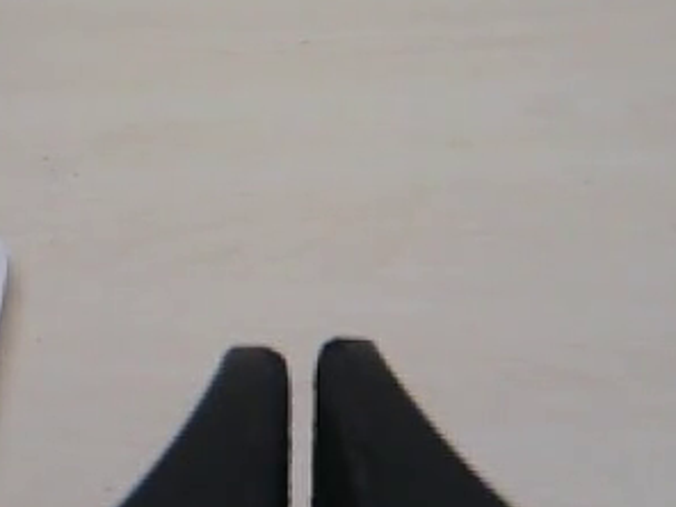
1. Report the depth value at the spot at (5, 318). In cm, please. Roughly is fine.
From the lens, the spot at (5, 318) is about 40 cm away.
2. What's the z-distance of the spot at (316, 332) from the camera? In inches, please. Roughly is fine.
The spot at (316, 332) is at a depth of 15 in.
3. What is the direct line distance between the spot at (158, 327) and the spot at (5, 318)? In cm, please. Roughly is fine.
Measured point to point, the spot at (158, 327) and the spot at (5, 318) are 6 cm apart.
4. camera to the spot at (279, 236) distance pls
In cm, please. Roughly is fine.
Measured from the camera, the spot at (279, 236) is 43 cm away.
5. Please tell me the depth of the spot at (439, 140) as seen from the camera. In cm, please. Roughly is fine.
The camera is separated from the spot at (439, 140) by 48 cm.
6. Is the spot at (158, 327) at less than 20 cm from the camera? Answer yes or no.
no
